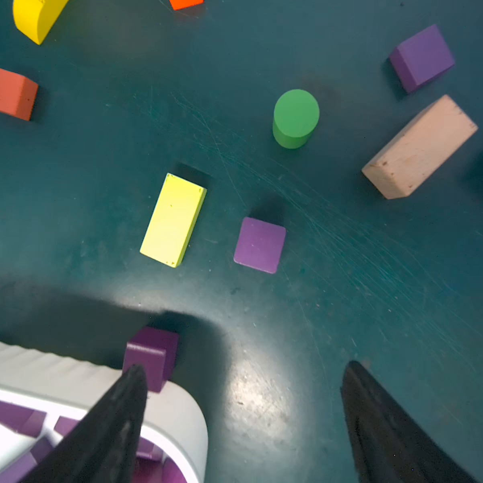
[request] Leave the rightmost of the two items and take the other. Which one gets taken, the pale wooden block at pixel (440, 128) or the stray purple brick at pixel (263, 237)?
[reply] the stray purple brick
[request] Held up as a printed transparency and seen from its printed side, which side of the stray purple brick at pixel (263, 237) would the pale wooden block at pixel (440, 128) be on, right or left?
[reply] right
